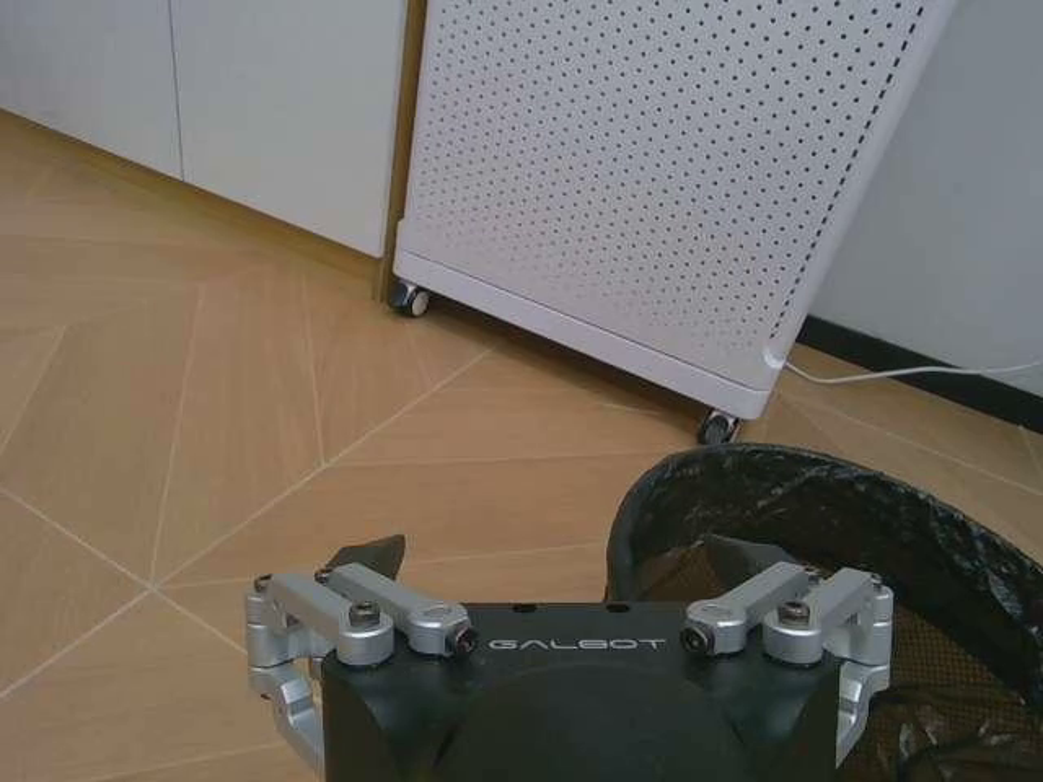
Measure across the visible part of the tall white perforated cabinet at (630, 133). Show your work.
Real size ≈ 54.3 cm
Opposite edges: (422, 44), (847, 227)
Size in the image = √((847 − 422)² + (227 − 44)²) = 463 px
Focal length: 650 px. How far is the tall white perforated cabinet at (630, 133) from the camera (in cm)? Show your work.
Depth = focal length × real size ÷ size in the image = 650 × 54.3 ÷ 463 = 76.2 cm
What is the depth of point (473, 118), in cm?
79.6
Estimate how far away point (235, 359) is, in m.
0.79
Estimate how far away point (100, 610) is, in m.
0.47
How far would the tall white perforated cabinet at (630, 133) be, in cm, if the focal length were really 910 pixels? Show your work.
Depth = focal length × real size ÷ size in the image = 910 × 54.3 ÷ 463 = 106.7 cm
